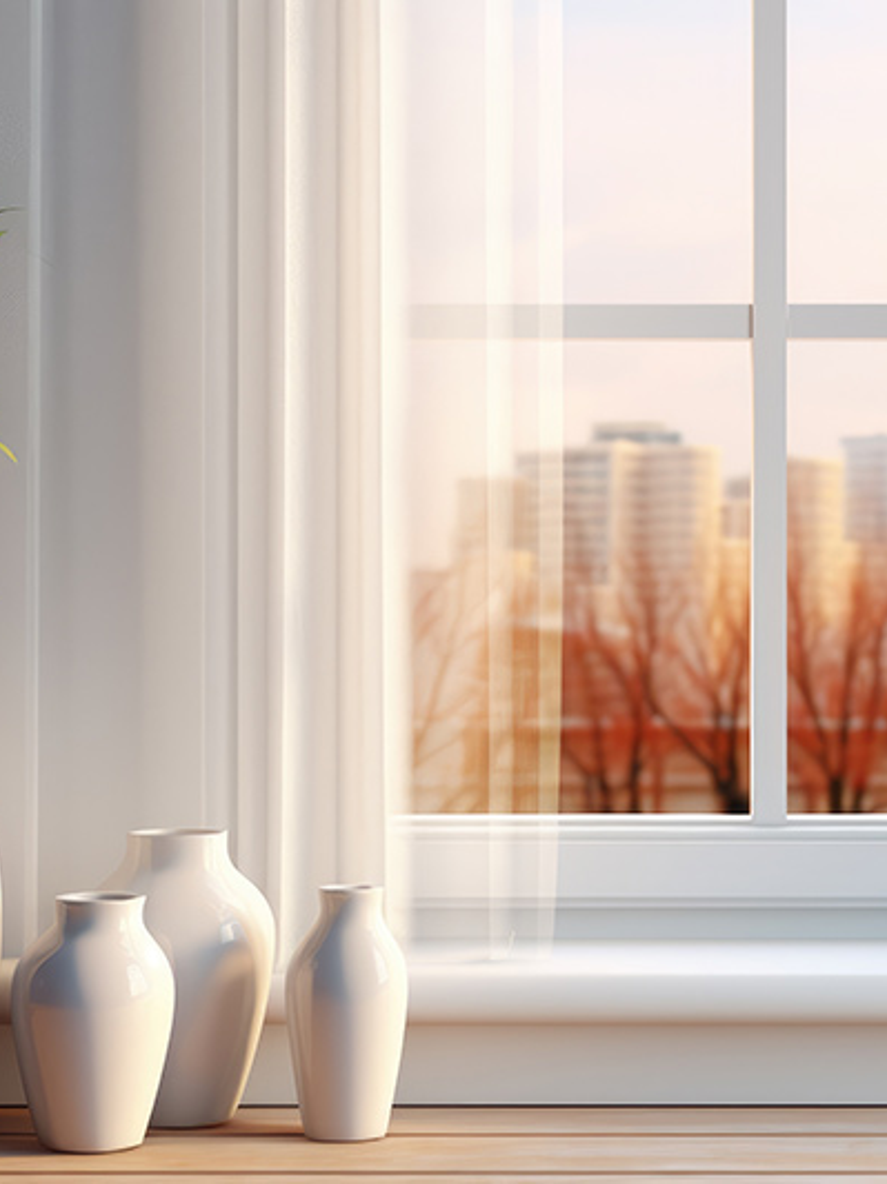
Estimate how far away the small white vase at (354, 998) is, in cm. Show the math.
Edge pixels: (346, 885), (346, 1143)
Real span ≈ 20.3 cm
Apparent span = 1143 - 885 = 258 px
Focal length ≈ 1470 px
Distance = focal length · real span / apparent span = 1470 · 20.3 / 258 = 115.7 cm
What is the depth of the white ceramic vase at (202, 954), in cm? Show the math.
Edge pixels: (161, 828), (223, 1124)
Real span ≈ 24.6 cm
Apparent span = √((223 - 161)² + (1124 - 828)²) = 302 px
Distance = focal length · real span / apparent span = 1470 · 24.6 / 302 = 119.7 cm
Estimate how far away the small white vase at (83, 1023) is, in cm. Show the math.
Edge pixels: (93, 892), (93, 1154)
Real span ≈ 19.8 cm
Apparent span = 1154 - 892 = 262 px
Distance = focal length · real span / apparent span = 1470 · 19.8 / 262 = 111.1 cm
